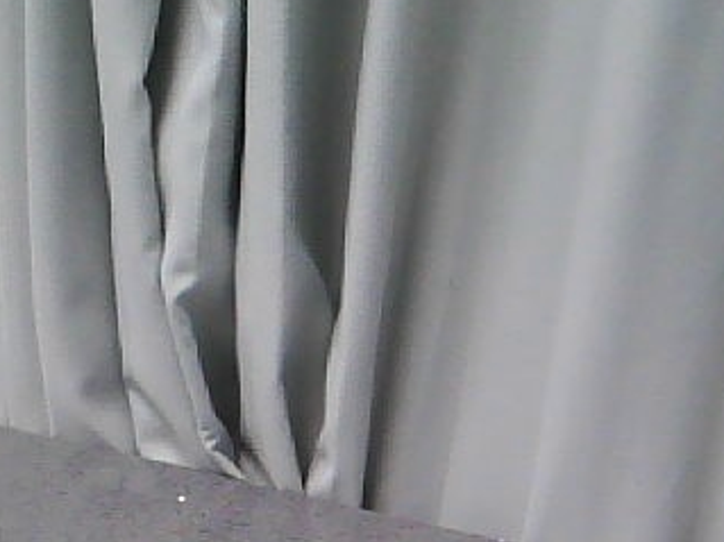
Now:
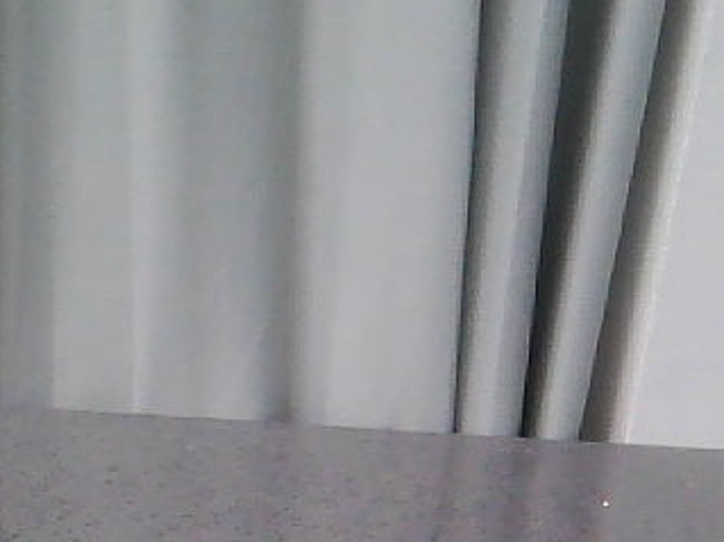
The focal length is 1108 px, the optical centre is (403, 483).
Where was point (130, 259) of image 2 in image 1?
[545, 386]
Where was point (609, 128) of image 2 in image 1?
out of view
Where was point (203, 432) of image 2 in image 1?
out of view
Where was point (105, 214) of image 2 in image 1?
[527, 336]
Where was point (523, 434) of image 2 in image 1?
out of view
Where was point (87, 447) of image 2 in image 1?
out of view
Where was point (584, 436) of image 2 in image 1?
out of view
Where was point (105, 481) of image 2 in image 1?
out of view
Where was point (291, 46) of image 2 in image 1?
out of view
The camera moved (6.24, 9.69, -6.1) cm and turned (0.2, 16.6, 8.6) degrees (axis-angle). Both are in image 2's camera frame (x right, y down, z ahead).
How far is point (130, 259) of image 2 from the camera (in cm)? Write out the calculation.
Same point in image 1: (545, 386)
Lens distortion: small
With the camera's turn undone = (545, 386) rotated by (-0.2, -16.6, -8.6) degrees = (207, 393)
Shift in y = 393 - 259 = 134 px
Pixels from centre = 393 - 483 = -90 px
Depth = (focal length * move down - pixels from centre * move ahead) / shift = (1108 * 9.69 - (-90) * (-6.1)) / 134 = (10736.52 - 549) / 134 = 10187.52 / 134 = 76.0 cm
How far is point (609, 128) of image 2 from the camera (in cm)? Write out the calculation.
Same point in image 1: out of view, so can't triangulate
Depth by eye ~ 75.4 cm
